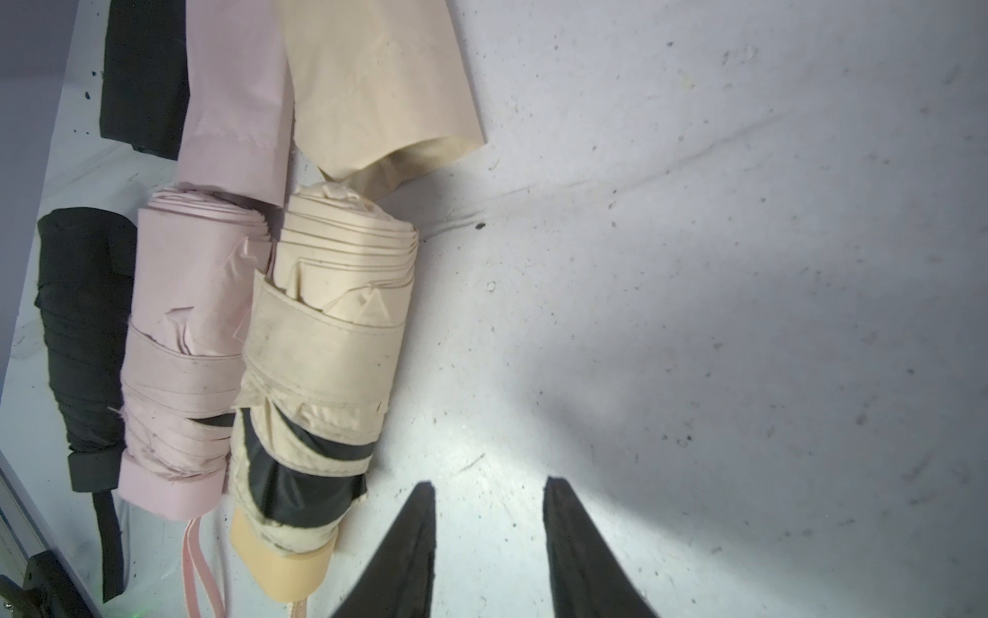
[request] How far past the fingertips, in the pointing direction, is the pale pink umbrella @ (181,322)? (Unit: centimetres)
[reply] 7.7 cm
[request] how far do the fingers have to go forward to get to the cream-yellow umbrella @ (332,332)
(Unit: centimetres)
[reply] 4.2 cm
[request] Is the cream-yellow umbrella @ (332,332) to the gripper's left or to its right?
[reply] left
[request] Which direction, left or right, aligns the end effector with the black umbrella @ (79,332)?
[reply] left
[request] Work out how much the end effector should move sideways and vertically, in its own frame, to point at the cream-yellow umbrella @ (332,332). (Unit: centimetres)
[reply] 5.6 cm to the left; 2.5 cm up
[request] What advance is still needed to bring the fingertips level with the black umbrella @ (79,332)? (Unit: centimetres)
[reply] 11.5 cm
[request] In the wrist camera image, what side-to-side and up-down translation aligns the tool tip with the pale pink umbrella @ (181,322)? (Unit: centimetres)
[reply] 14.4 cm to the left; 0.9 cm up
